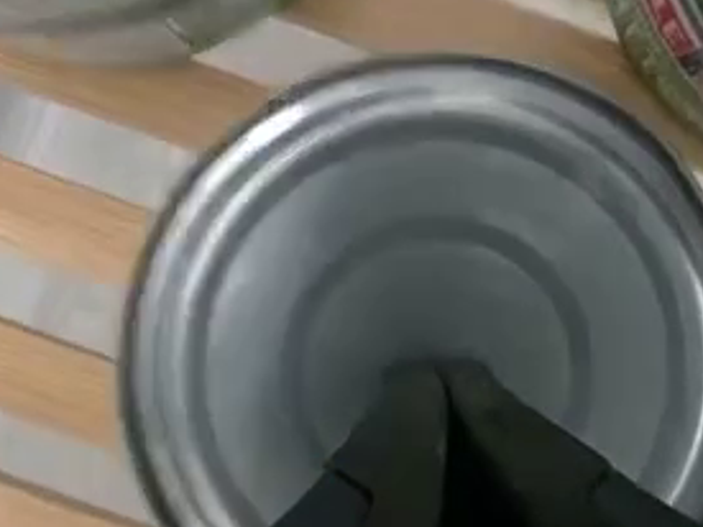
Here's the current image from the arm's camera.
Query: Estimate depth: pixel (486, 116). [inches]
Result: Pixel (486, 116) sits about 4.9 inches away.
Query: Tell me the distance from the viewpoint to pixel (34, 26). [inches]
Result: Estimated at 4.4 inches.
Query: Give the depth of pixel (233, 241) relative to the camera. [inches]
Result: 4.8 inches, roughly.
